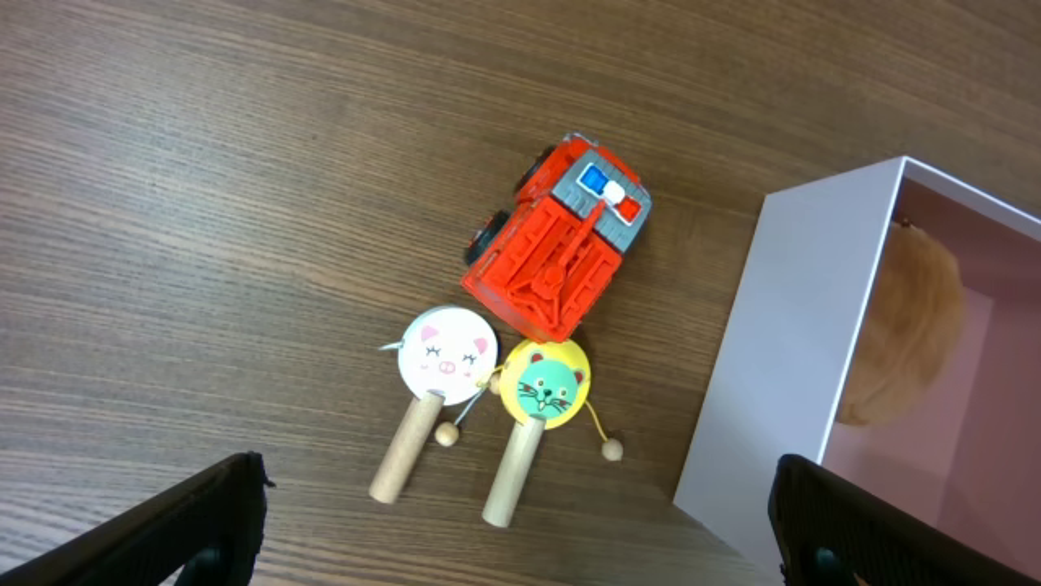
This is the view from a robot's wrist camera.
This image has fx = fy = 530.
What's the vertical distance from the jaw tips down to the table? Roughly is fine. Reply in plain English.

The tips are 18 centimeters up.

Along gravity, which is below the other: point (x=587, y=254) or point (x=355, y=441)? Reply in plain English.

Point (x=355, y=441) is lower.

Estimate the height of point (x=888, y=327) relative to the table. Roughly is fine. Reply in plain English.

It's 8 centimeters up.

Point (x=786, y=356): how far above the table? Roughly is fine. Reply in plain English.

Its height is 6 centimeters.

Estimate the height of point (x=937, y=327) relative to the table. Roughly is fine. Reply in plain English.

It's 9 centimeters up.

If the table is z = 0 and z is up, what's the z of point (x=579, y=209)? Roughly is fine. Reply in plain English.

It's 7 centimeters up.

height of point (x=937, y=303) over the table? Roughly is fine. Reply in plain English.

It's 9 centimeters up.

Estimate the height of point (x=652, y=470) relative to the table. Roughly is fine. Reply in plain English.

Its height is 0 centimeters.

